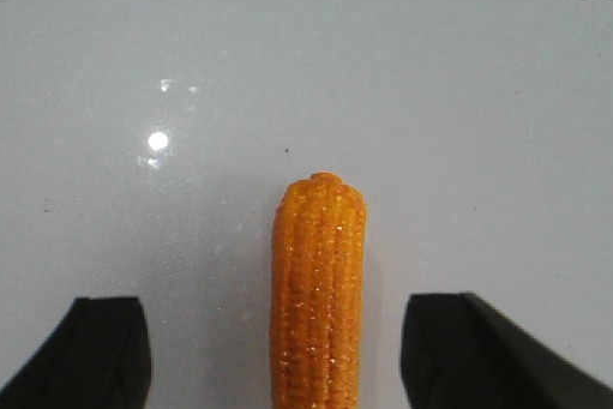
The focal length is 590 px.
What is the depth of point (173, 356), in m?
0.30
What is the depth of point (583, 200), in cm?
32.9
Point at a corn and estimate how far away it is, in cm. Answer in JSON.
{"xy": [319, 223], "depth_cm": 27.8}
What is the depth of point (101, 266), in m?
0.32
